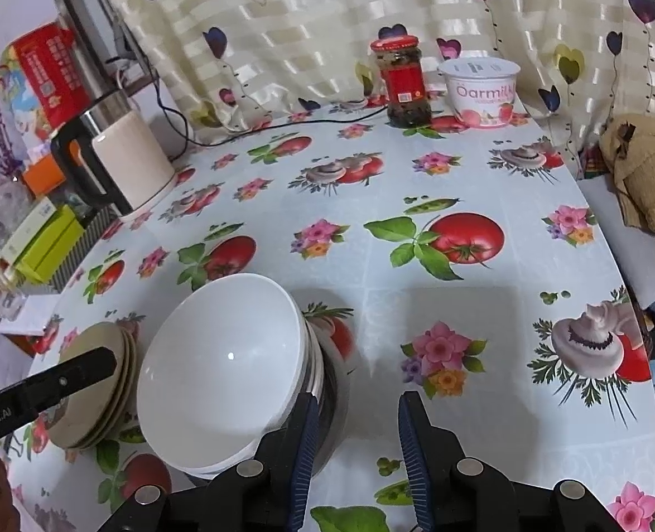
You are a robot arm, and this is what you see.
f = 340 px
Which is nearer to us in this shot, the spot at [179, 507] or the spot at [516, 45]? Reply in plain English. the spot at [179, 507]
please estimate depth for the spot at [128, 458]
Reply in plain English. 23.2 cm, roughly.
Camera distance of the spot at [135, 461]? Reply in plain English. The depth is 22.8 cm.
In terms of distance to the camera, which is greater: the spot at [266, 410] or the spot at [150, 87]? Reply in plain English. The spot at [150, 87] is deeper.
